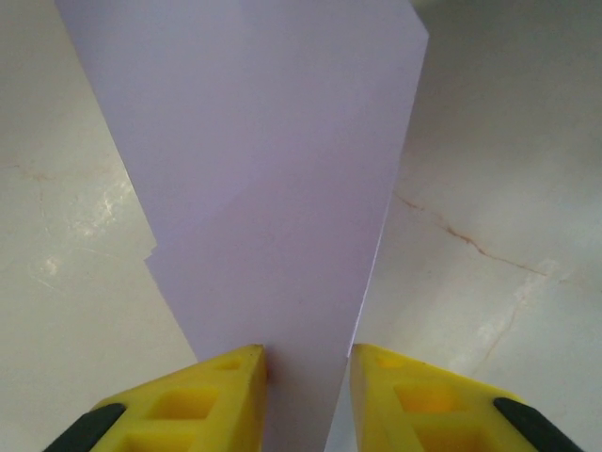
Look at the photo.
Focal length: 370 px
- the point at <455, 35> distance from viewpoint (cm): 11.8
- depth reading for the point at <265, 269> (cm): 11.4
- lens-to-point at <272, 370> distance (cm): 11.0
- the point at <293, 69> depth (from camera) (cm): 11.9
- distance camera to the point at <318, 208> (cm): 11.4
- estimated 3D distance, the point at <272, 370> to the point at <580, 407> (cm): 9.1
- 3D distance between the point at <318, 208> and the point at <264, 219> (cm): 1.7
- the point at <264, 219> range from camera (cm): 11.6
